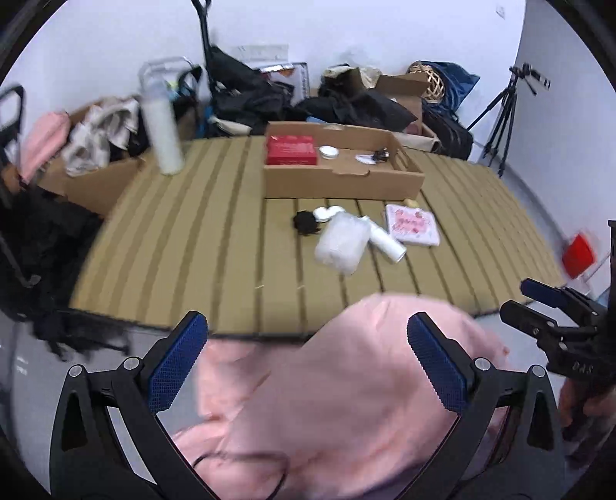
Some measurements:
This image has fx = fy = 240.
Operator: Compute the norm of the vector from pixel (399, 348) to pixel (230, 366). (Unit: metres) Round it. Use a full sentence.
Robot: The actual distance between pixel (399, 348) and pixel (230, 366) is close to 0.22 m.
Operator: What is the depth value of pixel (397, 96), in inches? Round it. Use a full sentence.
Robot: From where the picture was taken, pixel (397, 96) is about 26 in away.
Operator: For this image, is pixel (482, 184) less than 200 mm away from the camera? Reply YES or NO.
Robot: NO
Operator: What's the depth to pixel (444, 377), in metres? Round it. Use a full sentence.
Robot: The camera sees pixel (444, 377) at a depth of 0.06 m.
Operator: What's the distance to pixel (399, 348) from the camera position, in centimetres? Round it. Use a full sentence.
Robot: Pixel (399, 348) appears at a camera distance of 18 cm.
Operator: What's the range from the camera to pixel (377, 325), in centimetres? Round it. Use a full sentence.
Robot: The estimated depth of pixel (377, 325) from the camera is 21 cm.
